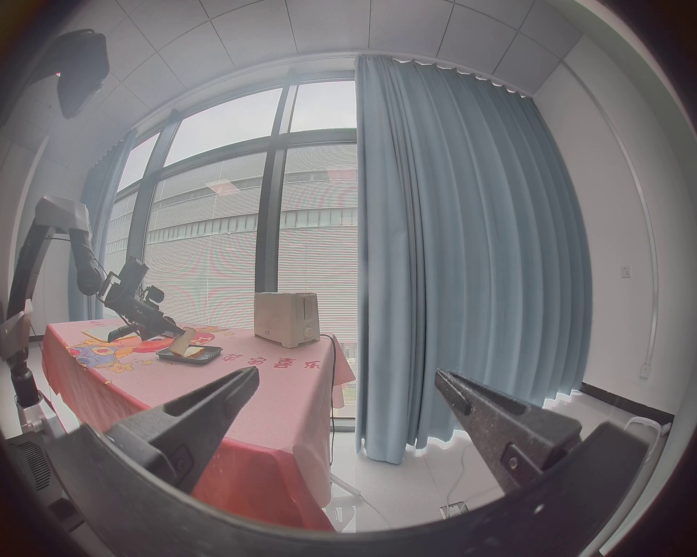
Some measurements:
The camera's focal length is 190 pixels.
Distance of the surface at [272, 220] from the lens? [centimeters] Number only. 108.0
Determine whether the surface at [295, 347] is positioned at a distance of less than 90 cm from the camera. yes
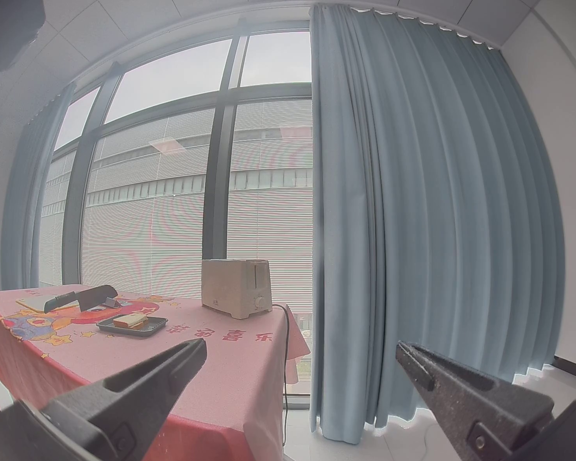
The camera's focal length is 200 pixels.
Distance of the surface at [403, 95] from the lens? [centimeters] Number only. 93.1
Determine whether the surface at [398, 244] is positioned at a distance of less than 50 cm from the camera. no
